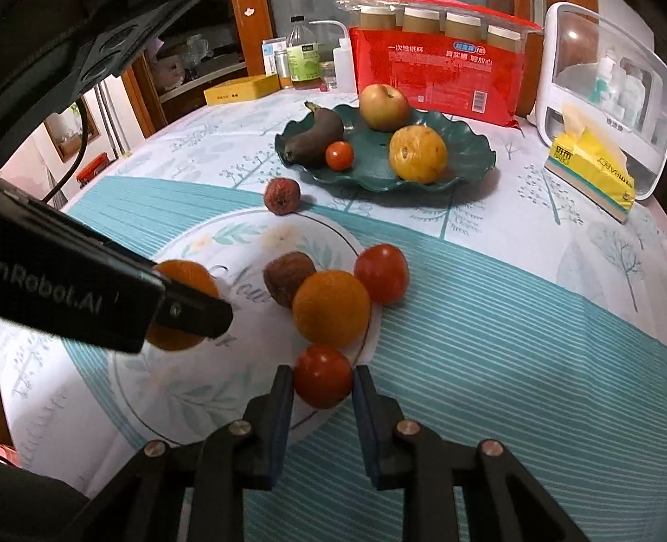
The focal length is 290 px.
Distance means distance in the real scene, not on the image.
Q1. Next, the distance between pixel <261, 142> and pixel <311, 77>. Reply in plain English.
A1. The distance from pixel <261, 142> to pixel <311, 77> is 34.3 cm.

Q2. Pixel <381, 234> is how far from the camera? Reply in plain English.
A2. Along the camera's viewing axis, pixel <381, 234> is 21.0 cm out.

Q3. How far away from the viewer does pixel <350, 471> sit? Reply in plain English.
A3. From the lens, pixel <350, 471> is about 10.8 cm away.

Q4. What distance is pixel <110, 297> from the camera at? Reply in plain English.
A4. Relative to the camera, pixel <110, 297> sits at a depth of 4.5 cm.

